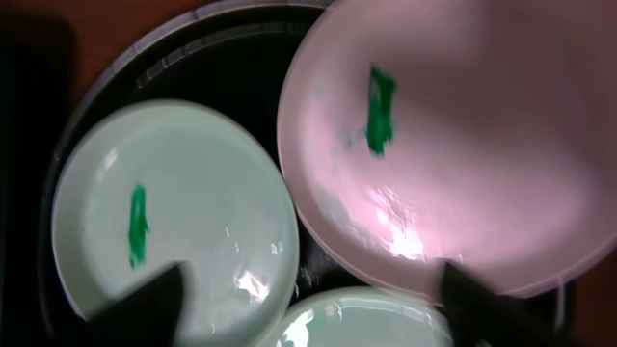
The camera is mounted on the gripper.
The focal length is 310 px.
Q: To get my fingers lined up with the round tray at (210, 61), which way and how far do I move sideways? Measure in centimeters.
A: Should be 6.8 centimeters to the left.
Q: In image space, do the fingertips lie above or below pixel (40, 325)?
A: In the picture, the fingertips are above pixel (40, 325).
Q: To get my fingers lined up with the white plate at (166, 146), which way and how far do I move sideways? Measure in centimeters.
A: Should be 10.1 centimeters to the left.
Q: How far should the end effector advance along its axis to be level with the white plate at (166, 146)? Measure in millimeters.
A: 139 millimeters along the approach axis.
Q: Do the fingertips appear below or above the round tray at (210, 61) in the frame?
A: The fingertips appear below the round tray at (210, 61) in the frame.
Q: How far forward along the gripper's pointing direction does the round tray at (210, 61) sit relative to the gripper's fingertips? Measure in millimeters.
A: Approximately 160 millimeters.
